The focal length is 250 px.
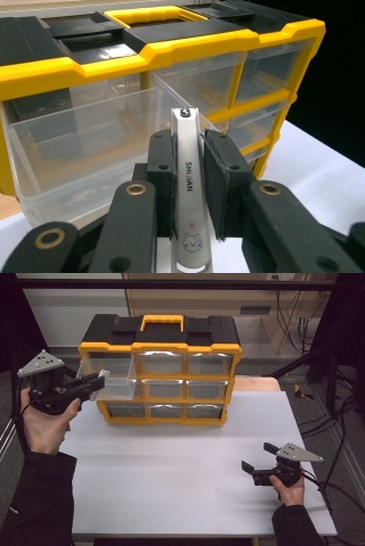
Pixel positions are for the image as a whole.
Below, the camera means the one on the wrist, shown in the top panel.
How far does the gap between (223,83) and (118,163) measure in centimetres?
15.9

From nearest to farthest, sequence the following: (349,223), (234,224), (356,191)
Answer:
1. (234,224)
2. (349,223)
3. (356,191)

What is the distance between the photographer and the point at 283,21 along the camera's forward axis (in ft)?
1.050

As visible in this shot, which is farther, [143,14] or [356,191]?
[356,191]

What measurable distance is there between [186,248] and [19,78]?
5.87 inches

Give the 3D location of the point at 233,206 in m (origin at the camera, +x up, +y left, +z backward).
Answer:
(-0.021, -0.015, -0.077)

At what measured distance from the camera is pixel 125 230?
55mm

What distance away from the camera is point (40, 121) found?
157 millimetres

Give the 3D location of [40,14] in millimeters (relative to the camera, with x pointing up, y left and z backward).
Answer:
(583, 675, -1116)

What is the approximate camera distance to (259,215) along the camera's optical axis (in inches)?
2.57

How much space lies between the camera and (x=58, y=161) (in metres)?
0.180

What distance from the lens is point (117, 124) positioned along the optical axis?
0.195m

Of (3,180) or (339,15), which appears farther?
(339,15)

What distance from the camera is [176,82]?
25.2 centimetres

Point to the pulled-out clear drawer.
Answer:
(86, 153)

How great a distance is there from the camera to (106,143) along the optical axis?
0.199 metres

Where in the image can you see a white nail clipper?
(187, 187)

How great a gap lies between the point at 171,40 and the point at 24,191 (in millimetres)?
171

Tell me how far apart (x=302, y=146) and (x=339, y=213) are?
0.193 metres
